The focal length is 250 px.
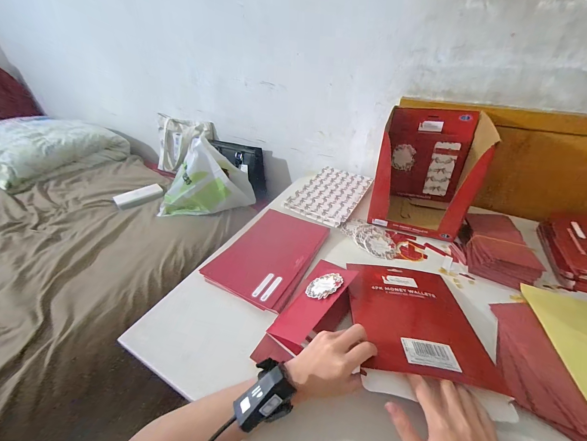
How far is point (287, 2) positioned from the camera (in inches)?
29.08

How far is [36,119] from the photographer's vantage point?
1.693 metres

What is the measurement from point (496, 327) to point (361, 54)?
0.734 m

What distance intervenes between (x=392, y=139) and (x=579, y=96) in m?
0.389

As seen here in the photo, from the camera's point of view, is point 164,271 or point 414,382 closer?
point 414,382

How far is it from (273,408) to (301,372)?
5.6cm

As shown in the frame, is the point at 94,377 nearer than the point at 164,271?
Yes

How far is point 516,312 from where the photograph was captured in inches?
17.64

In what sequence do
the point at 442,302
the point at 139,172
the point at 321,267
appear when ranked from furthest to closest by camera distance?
1. the point at 139,172
2. the point at 321,267
3. the point at 442,302

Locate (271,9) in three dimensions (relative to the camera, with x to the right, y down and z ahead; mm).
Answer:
(-67, -633, 761)

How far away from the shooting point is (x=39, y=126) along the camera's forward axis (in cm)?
116.5

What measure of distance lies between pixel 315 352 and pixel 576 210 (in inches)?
30.93

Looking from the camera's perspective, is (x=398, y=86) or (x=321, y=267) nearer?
(x=321, y=267)

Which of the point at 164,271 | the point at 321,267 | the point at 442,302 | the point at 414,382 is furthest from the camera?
the point at 164,271

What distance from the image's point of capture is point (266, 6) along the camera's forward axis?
75.9cm

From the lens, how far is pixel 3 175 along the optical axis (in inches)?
40.38

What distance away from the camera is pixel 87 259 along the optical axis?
2.338ft

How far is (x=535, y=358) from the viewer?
1.261 ft

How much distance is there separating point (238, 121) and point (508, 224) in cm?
96.0

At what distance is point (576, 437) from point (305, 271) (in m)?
0.423

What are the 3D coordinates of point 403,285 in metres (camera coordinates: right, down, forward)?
(0.208, 0.122, 0.479)

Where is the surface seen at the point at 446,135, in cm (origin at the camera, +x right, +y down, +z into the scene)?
(39.4, -21.9, 65.4)

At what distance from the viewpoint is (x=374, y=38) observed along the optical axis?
69.0 centimetres
